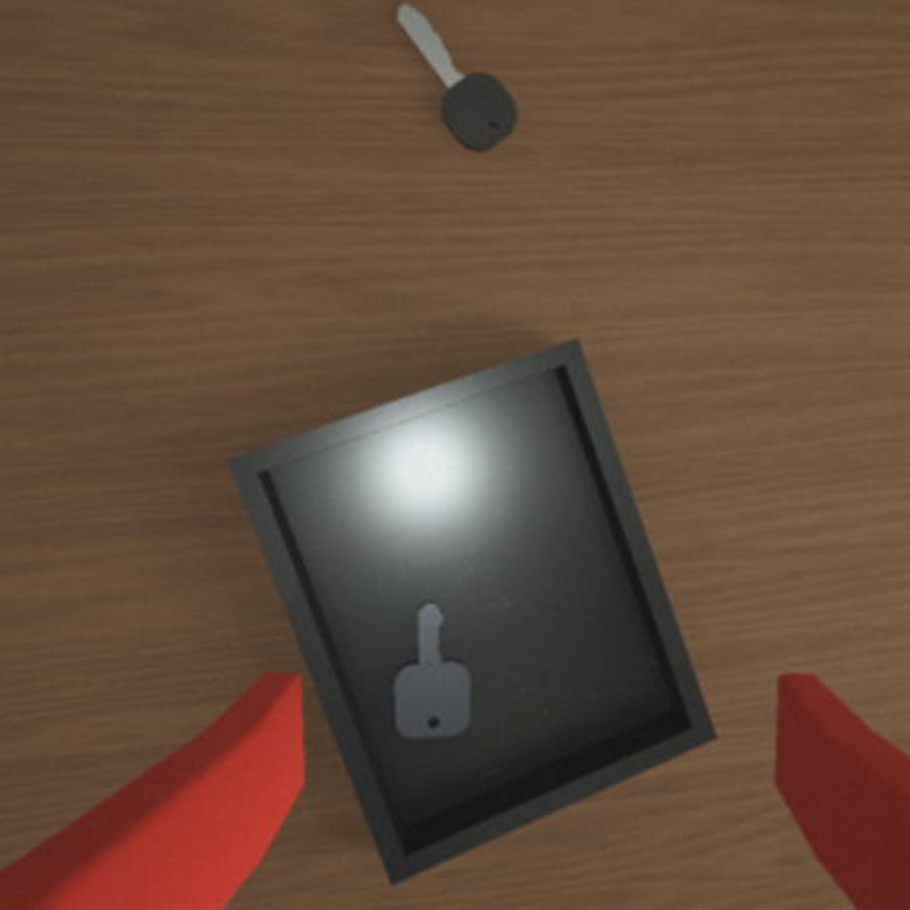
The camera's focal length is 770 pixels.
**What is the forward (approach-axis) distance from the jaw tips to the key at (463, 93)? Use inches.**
5.6

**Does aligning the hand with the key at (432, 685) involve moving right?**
No

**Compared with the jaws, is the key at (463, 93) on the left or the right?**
left

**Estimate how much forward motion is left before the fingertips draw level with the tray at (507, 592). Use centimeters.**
12.7

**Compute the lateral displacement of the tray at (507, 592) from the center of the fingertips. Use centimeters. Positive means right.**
-1.2

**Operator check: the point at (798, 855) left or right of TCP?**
right

